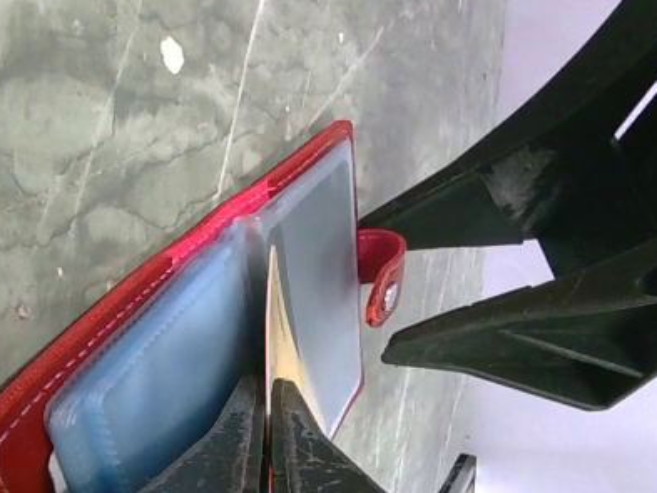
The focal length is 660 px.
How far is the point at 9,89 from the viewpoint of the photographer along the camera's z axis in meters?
0.094

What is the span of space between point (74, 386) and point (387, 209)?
14.5cm

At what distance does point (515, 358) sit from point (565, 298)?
0.121ft

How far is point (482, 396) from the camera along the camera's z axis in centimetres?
63.2

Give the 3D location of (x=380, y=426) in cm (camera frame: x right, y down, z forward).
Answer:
(2.4, 8.3, 29.9)

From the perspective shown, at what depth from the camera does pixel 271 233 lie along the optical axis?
0.160 m

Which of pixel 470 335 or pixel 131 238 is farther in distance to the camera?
pixel 470 335

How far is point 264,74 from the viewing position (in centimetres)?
17.0

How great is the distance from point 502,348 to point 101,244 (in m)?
0.138

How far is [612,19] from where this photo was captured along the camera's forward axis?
214 millimetres

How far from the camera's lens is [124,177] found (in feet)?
0.391

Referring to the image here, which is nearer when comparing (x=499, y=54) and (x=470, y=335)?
(x=470, y=335)

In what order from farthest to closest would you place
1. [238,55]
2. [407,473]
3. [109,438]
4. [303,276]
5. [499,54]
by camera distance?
[499,54] → [407,473] → [303,276] → [238,55] → [109,438]

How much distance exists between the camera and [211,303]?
13.6cm

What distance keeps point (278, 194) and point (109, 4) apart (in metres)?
0.068

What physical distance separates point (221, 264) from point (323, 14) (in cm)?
9.9

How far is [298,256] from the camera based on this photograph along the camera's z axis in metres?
0.177

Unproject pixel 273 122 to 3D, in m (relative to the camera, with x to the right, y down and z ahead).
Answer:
(-0.015, -0.032, 0.176)

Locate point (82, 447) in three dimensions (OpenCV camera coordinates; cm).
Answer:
(-4.1, 3.3, 10.2)

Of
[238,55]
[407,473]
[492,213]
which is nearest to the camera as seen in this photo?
[238,55]

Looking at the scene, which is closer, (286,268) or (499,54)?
(286,268)

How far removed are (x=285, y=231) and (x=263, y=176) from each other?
0.052ft

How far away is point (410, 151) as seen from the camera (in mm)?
313
